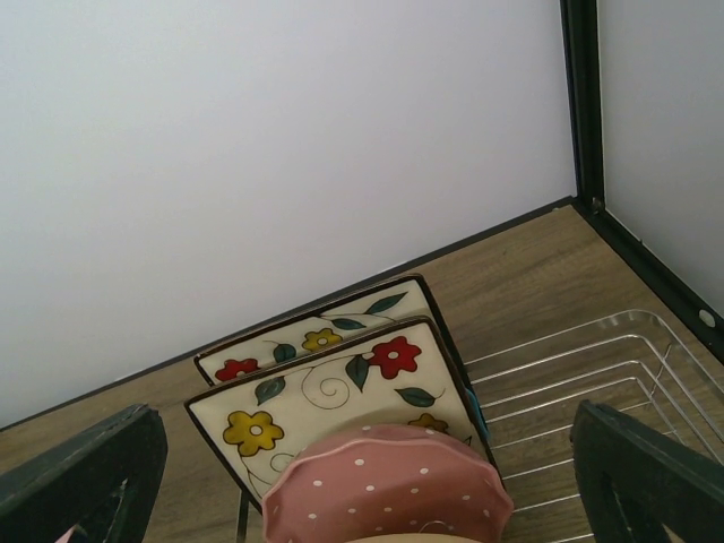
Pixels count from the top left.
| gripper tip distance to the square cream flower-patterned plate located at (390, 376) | 248 mm |
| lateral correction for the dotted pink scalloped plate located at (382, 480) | right 14 mm |
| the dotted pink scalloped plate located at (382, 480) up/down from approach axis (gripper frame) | down 214 mm |
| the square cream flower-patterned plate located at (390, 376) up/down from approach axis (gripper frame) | down 144 mm |
